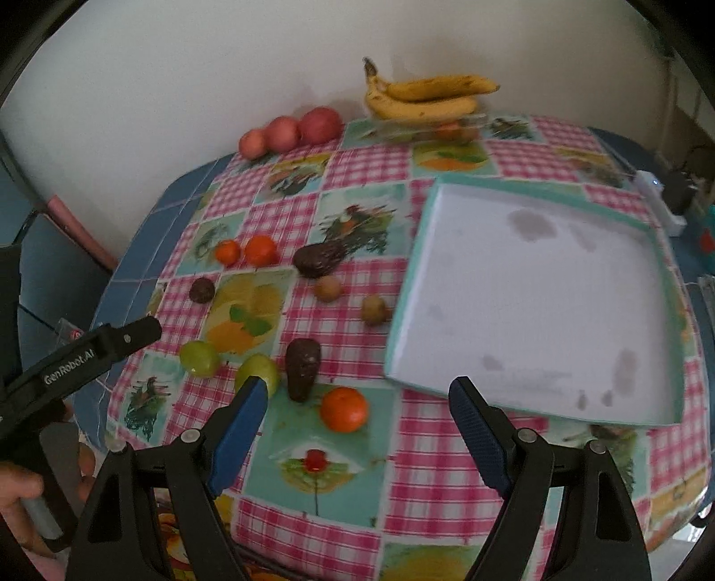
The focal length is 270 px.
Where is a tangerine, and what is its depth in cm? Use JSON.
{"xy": [343, 408], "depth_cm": 18.8}
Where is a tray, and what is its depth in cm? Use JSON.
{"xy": [540, 293], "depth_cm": 21.1}
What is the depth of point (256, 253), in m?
0.300
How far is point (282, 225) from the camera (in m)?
0.349
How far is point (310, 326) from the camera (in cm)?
26.2
